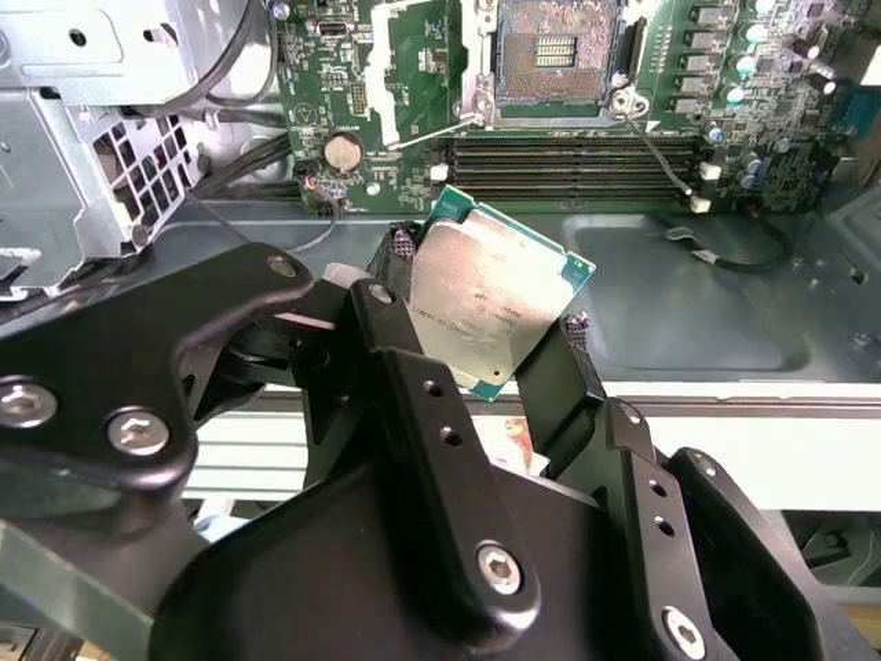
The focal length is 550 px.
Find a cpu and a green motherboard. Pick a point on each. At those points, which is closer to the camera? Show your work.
Cpu: pixel (494, 295), depth ≈ 14.9 cm
Green motherboard: pixel (415, 70), depth ≈ 27.9 cm
Compare the depths: 14.9 < 27.9
Closer: cpu
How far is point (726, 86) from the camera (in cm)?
27.6
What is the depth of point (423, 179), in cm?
31.8
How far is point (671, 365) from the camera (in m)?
0.24
